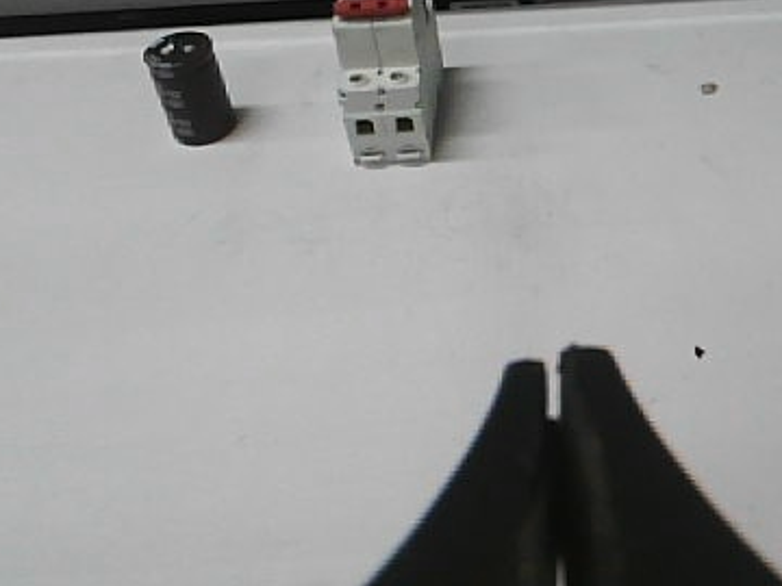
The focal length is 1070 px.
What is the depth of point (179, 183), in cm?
48.6
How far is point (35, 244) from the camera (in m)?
0.458
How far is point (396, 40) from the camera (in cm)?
46.2
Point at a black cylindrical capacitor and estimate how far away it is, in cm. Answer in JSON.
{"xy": [181, 61], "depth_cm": 48.2}
